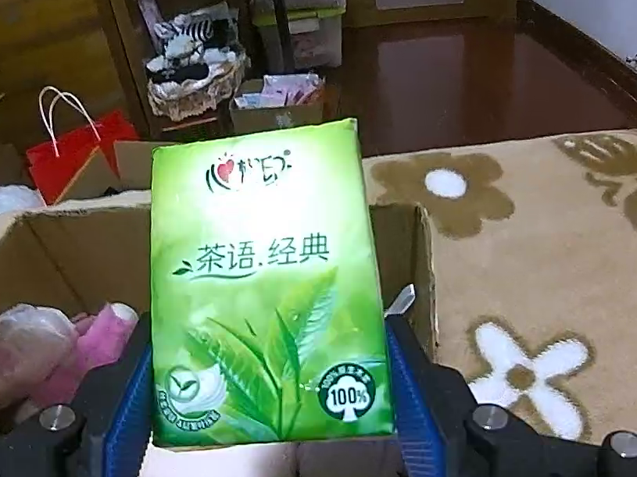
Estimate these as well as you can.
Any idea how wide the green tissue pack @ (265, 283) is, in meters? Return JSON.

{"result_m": 0.049}

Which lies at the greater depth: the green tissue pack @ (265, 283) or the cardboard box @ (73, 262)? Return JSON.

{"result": "cardboard box"}

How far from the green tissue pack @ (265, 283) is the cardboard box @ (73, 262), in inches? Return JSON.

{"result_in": 9.3}

